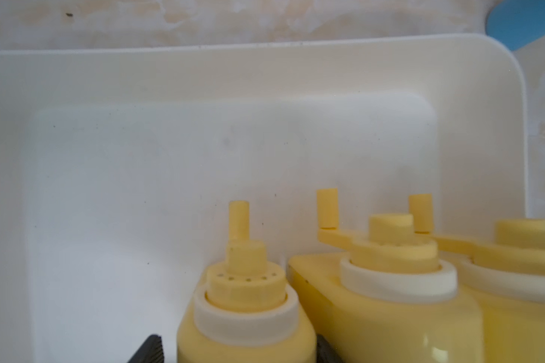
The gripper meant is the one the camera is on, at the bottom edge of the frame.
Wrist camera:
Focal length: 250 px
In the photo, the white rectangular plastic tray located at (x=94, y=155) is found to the left of the gripper.
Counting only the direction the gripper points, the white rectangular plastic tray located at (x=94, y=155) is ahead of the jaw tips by 0.084 m.
